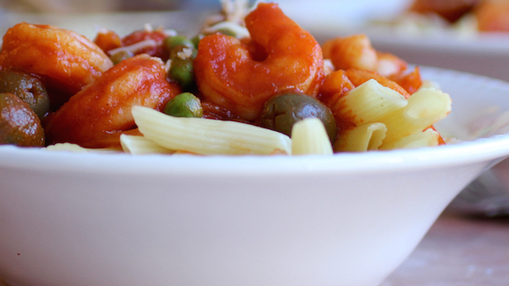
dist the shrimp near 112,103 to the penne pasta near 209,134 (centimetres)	2.7
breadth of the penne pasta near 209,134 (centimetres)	0.8
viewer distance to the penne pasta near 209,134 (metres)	0.359
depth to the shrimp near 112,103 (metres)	0.365
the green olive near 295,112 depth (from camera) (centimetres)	36.1
